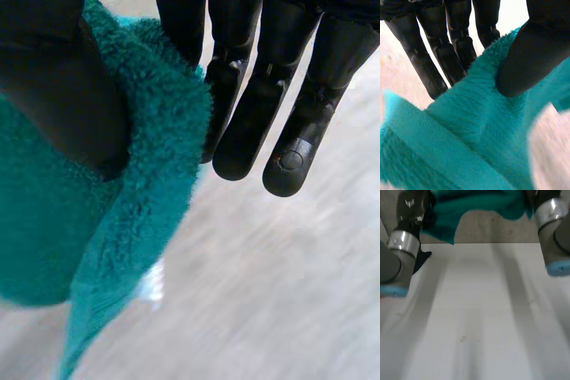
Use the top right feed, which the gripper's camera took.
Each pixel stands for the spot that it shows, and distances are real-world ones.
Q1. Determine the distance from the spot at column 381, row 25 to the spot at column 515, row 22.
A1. 613 millimetres

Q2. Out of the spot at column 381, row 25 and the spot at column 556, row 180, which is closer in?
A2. the spot at column 556, row 180

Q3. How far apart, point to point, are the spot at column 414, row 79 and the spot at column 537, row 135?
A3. 507 millimetres

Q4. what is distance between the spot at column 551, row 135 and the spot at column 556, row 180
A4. 153 millimetres

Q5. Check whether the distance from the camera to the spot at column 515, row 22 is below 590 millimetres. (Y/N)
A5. N

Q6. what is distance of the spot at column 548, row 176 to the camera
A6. 520 millimetres

